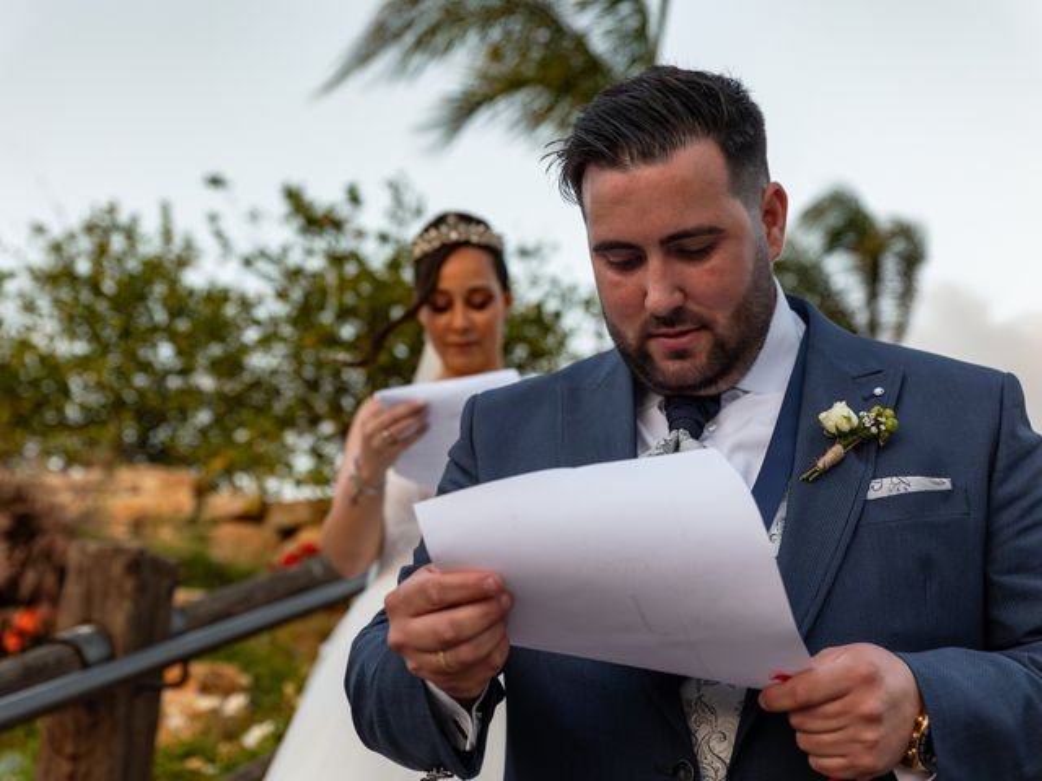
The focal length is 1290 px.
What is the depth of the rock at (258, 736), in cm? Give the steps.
Opposite edges: (242, 747), (272, 720)
True size ≈ 25.4 cm
Apparent size = √((272 − 242)² + (747 − 720)²) = 40 px
Distance = focal length × true size ÷ apparent size = 1290 × 25.4 ÷ 40 = 819.1 cm
